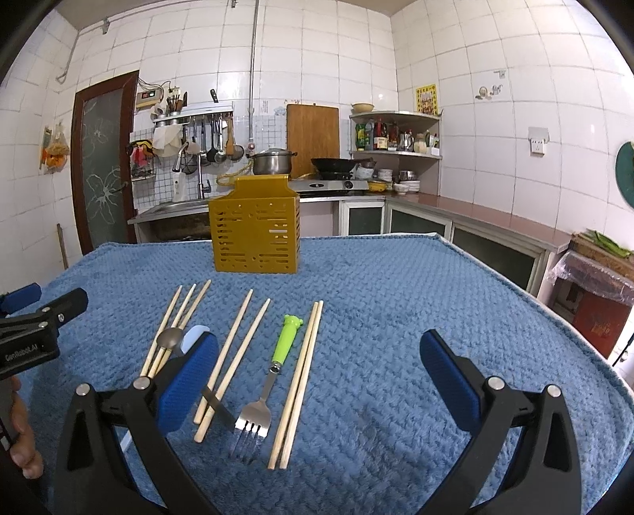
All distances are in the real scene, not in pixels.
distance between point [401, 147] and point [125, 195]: 212 cm.
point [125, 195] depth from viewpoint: 135 cm.
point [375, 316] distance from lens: 30 cm.
